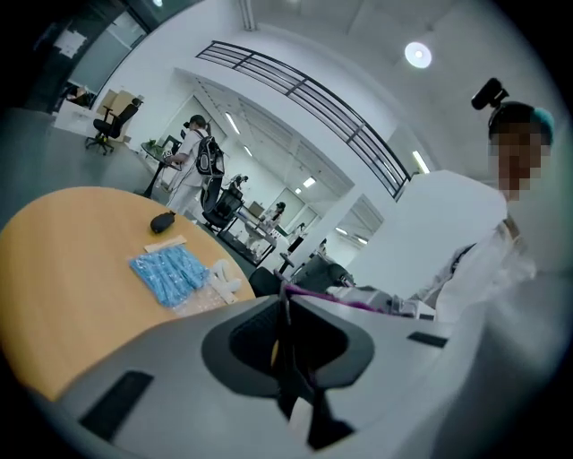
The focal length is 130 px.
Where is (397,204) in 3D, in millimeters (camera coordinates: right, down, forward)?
(2344, -504, 2310)

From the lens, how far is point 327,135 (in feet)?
6.762

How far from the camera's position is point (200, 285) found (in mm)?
416

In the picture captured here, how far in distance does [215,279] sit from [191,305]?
17.3 cm

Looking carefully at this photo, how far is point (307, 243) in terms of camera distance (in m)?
2.439

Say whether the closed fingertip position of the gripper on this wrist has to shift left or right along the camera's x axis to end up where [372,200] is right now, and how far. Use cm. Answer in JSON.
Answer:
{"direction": "right", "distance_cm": 169.6}

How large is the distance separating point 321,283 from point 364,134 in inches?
115.32

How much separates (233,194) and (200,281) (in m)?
2.660

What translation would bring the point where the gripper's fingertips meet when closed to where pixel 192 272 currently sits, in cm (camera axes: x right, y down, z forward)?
(-33.8, 10.1, 30.8)

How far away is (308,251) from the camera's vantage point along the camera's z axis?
97.13 inches

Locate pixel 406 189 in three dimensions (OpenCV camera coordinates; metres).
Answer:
(2.633, -0.849, 2.253)

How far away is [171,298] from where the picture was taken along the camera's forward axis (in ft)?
0.986

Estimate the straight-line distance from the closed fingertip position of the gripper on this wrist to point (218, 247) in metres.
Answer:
0.777

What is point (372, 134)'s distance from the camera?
219.1cm

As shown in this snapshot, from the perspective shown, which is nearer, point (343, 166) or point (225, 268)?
point (225, 268)

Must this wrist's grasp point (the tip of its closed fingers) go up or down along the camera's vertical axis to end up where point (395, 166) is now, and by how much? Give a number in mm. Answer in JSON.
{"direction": "up", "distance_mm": 1429}

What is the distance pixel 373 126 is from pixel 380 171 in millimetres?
1047

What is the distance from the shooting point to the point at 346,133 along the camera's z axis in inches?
86.58

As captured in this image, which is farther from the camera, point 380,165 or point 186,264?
point 380,165

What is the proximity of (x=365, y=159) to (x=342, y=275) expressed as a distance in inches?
94.46

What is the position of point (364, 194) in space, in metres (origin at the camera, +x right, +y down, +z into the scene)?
(1.511, -0.657, 2.275)

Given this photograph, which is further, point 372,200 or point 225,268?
point 372,200

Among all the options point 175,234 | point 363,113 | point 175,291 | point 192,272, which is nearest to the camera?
point 175,291

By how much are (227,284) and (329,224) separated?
2143 mm

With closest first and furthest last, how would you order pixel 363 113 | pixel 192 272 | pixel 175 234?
pixel 192 272
pixel 175 234
pixel 363 113

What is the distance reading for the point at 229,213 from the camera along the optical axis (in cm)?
266.8

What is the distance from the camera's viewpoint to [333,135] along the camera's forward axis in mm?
2060
